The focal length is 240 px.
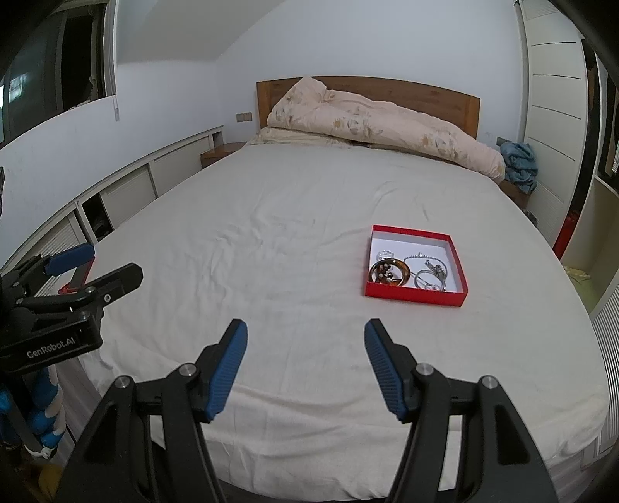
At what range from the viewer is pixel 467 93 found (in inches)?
45.82

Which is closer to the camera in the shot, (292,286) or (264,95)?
(292,286)

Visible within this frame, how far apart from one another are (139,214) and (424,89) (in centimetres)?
198.9

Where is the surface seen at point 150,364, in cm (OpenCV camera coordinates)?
(-27.1, 18.1, 32.0)

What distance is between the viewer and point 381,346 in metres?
0.094

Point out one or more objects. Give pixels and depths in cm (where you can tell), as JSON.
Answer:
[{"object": "shallow red box", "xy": [414, 295], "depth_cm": 40.2}, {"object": "brown bangle", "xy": [390, 272]}]

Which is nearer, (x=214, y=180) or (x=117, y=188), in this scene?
(x=214, y=180)

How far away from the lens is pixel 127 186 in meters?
1.211

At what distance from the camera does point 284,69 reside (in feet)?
4.923

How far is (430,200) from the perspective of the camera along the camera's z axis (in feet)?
2.525

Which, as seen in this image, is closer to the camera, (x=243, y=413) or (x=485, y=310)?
(x=243, y=413)

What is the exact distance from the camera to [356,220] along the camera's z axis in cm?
65.2

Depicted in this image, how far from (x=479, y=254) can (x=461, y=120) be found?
1523mm

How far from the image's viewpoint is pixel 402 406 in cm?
6.4

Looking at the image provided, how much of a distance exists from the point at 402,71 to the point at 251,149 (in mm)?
1308

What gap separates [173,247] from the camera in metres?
0.596

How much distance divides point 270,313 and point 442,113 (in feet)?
6.198

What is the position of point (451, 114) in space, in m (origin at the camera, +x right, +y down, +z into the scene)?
(1.117, -1.119, 1.318)
